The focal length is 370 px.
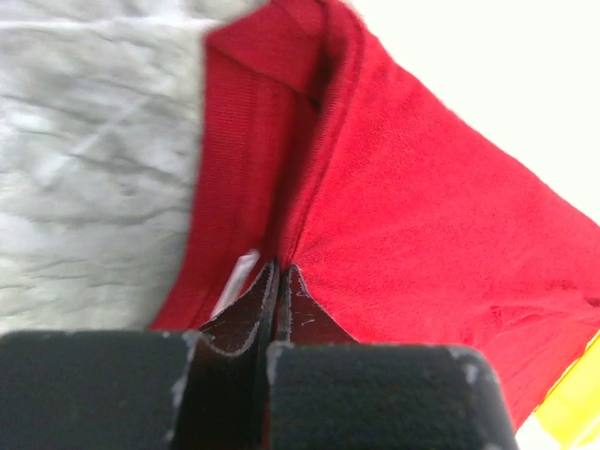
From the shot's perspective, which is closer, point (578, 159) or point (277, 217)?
point (277, 217)

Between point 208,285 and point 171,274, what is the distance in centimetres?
1.5

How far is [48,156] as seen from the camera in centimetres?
10.0

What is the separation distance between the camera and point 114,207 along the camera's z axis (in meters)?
0.12

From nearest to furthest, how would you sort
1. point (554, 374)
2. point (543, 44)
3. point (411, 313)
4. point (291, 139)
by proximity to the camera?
point (291, 139) → point (543, 44) → point (411, 313) → point (554, 374)

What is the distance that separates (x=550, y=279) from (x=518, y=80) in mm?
213

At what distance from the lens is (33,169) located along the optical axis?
0.10m

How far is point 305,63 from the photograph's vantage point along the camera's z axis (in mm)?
122

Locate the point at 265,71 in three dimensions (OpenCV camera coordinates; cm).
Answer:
(-1.1, -5.0, 11.7)

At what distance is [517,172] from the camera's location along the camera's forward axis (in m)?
0.22

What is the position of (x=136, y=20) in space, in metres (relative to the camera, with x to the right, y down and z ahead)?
(-0.043, -0.055, 0.096)

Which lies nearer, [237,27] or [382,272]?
[237,27]

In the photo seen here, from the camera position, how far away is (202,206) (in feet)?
0.42

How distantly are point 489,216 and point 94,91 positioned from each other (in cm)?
21.6

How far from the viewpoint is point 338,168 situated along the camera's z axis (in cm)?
14.6

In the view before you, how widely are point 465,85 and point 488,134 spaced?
1.53 inches

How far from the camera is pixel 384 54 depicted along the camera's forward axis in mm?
135
